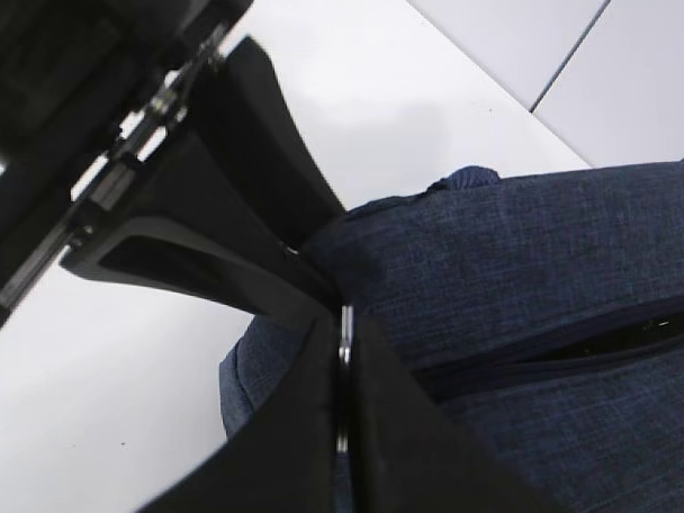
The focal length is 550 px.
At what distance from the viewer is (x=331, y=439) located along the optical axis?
8.7 cm

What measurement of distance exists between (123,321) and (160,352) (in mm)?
31

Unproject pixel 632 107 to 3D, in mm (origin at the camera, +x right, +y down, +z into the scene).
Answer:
(243, -125, 459)

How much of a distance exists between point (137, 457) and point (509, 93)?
1.459 ft

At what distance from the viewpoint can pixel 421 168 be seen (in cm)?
46.0

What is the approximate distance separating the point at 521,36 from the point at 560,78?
5.3 centimetres

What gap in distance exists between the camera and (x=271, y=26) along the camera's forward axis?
20.42 inches

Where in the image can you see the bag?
(548, 250)

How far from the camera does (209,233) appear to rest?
0.156 metres

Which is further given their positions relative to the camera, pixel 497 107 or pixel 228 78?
pixel 497 107

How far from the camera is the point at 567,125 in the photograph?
1.678 ft

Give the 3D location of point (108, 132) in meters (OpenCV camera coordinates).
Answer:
(-0.059, -0.031, 0.140)

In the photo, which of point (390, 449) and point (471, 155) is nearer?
point (390, 449)

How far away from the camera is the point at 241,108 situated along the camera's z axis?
16.9 cm

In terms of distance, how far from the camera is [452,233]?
0.551 ft

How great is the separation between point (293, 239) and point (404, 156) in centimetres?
29.8

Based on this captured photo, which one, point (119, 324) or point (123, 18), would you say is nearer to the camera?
point (123, 18)

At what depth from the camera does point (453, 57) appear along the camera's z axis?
0.546 meters
